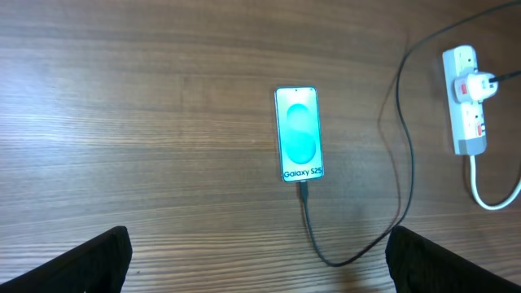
1. how far left-right is the phone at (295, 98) relative to the hand
In meters, please. Tell me briefly.
Should be 0.055 meters right.
2. What is the projected distance from the fingertips to the phone along the approach direction in meters? Tell me briefly.
Around 0.336 meters forward.
